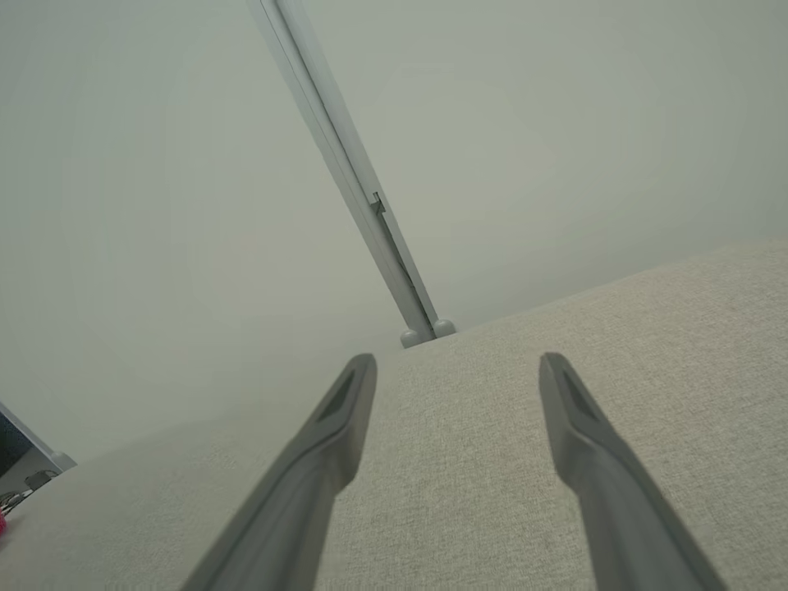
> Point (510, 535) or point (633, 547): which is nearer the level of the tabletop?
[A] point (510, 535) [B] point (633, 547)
[A]
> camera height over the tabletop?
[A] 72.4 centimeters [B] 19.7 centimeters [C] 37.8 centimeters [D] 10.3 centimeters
[B]
